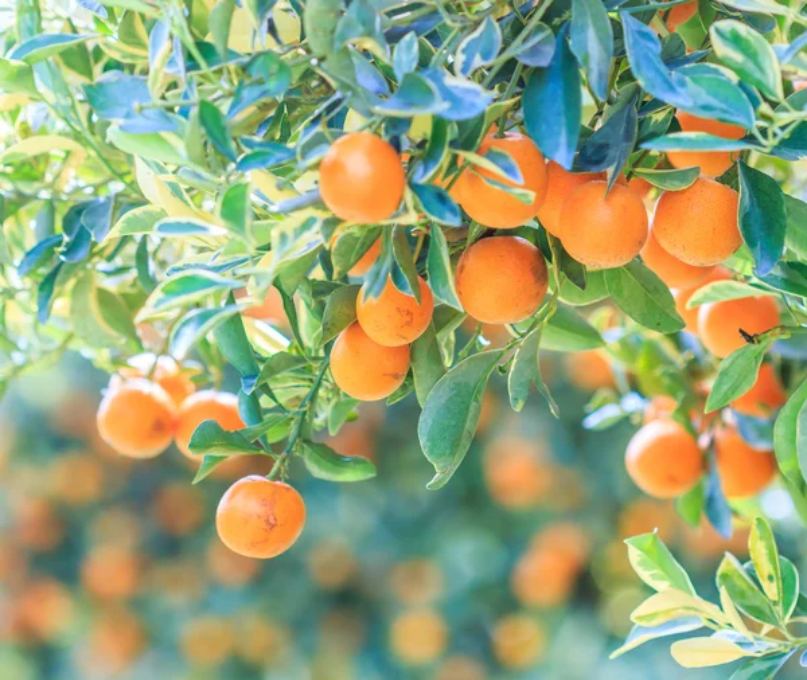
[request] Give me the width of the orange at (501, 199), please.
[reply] 4.3 centimeters.
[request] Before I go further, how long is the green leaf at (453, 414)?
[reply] 7.1 centimeters.
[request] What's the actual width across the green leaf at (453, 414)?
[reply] 2.7 centimeters.
